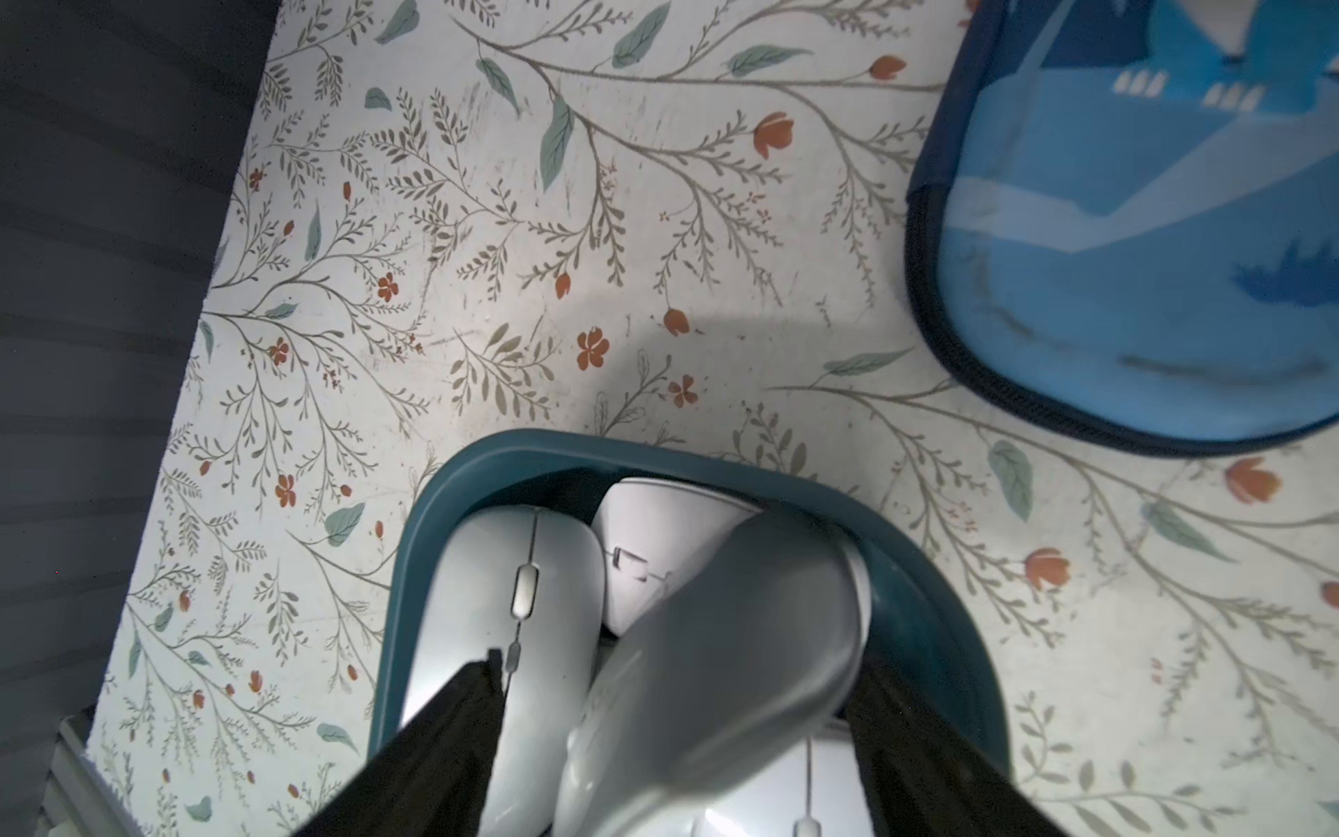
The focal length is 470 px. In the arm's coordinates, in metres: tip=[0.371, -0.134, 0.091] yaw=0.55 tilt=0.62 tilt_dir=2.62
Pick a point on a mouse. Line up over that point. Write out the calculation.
Mouse: at (518, 579)
Where the gripper would land: (741, 577)
Error right in the image ≈ -0.059 m
Error up in the image ≈ 0.007 m
Image right, in the arm's axes = (cos(yaw), sin(yaw)) = (cos(0.55), sin(0.55)) = (0.853, 0.523)
Image up, in the arm's axes = (-sin(yaw), cos(yaw)) = (-0.523, 0.853)
Move = error right · image right + error up · image up = -0.059 · (0.853, 0.523) + 0.007 · (-0.523, 0.853) = (-0.054, -0.025) m
New position = tip + move = (0.371, -0.134) + (-0.054, -0.025) = (0.317, -0.159) m
Distance to move = √((-0.054)² + (-0.025)²) = 0.060 m
Lined up before the move (within 0.02 m)? 0.060 ≥ 0.02, so no
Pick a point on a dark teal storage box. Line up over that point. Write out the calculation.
Dark teal storage box: at (527, 475)
Where the gripper would land: (741, 577)
Error right in the image ≈ -0.063 m
Error up in the image ≈ 0.036 m
Image right, in the arm's axes = (cos(yaw), sin(yaw)) = (cos(0.55), sin(0.55)) = (0.853, 0.523)
Image up, in the arm's axes = (-sin(yaw), cos(yaw)) = (-0.523, 0.853)
Move = error right · image right + error up · image up = -0.063 · (0.853, 0.523) + 0.036 · (-0.523, 0.853) = (-0.073, -0.002) m
New position = tip + move = (0.371, -0.134) + (-0.073, -0.002) = (0.298, -0.136) m
Distance to move = √((-0.073)² + (-0.002)²) = 0.073 m
Lined up before the move (within 0.02 m)? 0.073 ≥ 0.02, so no
